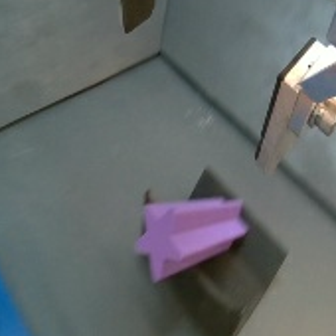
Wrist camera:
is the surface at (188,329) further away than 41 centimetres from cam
no

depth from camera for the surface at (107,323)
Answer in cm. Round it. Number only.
31

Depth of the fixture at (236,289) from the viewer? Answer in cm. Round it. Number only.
34

